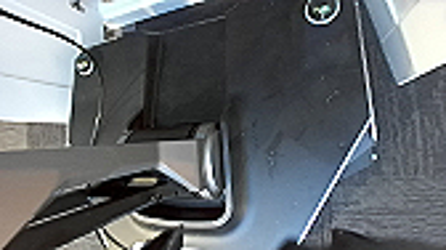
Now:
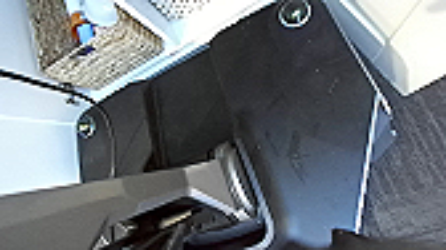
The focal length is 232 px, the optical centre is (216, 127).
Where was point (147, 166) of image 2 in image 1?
[134, 121]
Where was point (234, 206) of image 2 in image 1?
[200, 184]
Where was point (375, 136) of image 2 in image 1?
[352, 159]
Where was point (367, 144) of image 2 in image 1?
[341, 165]
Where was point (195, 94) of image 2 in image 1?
[198, 62]
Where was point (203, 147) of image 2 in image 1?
[191, 118]
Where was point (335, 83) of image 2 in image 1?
[334, 95]
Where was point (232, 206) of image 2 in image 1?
[197, 185]
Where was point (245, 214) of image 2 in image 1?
[208, 193]
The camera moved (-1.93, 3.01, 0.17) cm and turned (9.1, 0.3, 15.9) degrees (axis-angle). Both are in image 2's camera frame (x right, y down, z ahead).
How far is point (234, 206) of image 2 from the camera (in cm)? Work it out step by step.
In image 1: (200, 184)
Lens distortion: small
Without the rotation = (200, 184) rotated by (-9.1, -0.3, -15.9) degrees = (220, 227)
Parallax in y = 227 − 206 = 21 px
Pixels from centre = 227 − 127 = 100 px
Depth = (focal length × move down − pixels from centre × move ahead) / parallax = (232 × 3.01 − 100 × 0.17) / 21 = (698.32 − 17) / 21 = 681.32 / 21 = 32.4 cm
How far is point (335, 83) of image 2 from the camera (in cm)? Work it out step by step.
In image 1: (334, 95)
Lens distortion: small
Without the rotation = (334, 95) rotated by (-9.1, -0.3, -15.9) degrees = (322, 101)
Parallax in y = 101 − 83 = 18 px
Pixels from centre = 101 − 127 = -26 px
Depth = (focal length × move down − pixels from centre × move ahead) / parallax = (232 × 3.01 − (-26) × 0.17) / 18 = (698.32 − (-4.42)) / 18 = 702.74 / 18 = 39.0 cm
